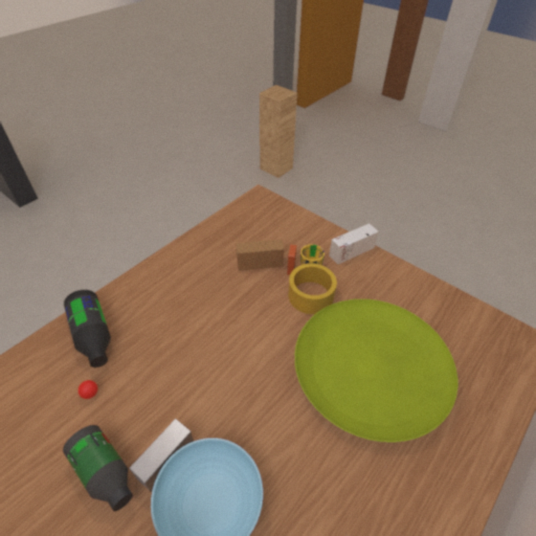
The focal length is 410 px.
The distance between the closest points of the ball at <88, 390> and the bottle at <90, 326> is 2 cm.
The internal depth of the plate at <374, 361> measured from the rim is 2 cm.
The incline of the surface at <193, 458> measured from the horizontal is 48 degrees.
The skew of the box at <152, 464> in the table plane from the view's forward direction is 37 degrees.
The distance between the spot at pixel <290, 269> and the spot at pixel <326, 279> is 8 cm.
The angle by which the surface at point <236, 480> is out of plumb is 56 degrees.
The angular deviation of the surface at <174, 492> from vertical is 52 degrees.
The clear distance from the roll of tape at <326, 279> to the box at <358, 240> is 6 cm.
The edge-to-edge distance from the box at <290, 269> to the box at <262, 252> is 1 cm.
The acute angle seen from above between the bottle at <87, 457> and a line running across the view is 46 degrees.
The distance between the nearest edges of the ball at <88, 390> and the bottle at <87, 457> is 6 cm.
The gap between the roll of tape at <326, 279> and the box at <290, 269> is 2 cm.
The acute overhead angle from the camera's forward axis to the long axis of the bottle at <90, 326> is 29 degrees.
